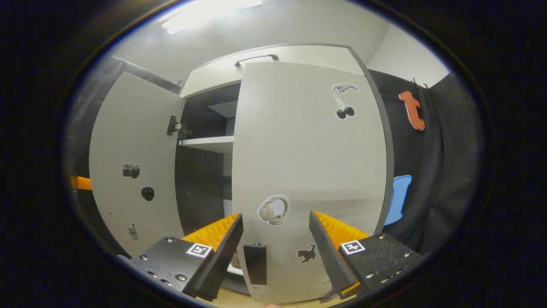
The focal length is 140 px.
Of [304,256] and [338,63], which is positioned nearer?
[304,256]

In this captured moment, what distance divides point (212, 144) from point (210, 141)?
31 millimetres

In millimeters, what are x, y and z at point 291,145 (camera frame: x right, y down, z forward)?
(22, -16, 172)

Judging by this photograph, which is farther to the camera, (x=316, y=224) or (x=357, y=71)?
(x=357, y=71)

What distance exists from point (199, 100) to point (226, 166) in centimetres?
35.0

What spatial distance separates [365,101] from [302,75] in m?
0.120

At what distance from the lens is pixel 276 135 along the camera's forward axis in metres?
0.173

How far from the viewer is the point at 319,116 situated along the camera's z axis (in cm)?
17.7

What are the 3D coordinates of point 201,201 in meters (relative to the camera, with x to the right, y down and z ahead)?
(-0.266, 0.184, 0.431)

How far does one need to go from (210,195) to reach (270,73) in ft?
1.662

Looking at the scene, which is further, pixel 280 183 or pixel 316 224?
pixel 280 183

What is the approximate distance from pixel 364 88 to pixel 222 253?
1.069 feet

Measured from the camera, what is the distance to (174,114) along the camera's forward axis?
300 mm

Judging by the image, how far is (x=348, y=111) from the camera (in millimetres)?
179

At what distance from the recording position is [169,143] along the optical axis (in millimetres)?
295

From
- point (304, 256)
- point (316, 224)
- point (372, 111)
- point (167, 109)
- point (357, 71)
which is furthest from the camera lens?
point (167, 109)

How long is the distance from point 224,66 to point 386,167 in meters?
0.465

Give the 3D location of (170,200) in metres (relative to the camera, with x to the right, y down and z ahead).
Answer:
(-0.290, 0.137, 0.285)

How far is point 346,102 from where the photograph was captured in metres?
0.181

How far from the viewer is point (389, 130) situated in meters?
0.175

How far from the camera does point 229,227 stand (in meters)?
0.108

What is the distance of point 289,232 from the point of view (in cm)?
15.9

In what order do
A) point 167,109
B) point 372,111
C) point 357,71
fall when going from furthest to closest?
1. point 167,109
2. point 357,71
3. point 372,111
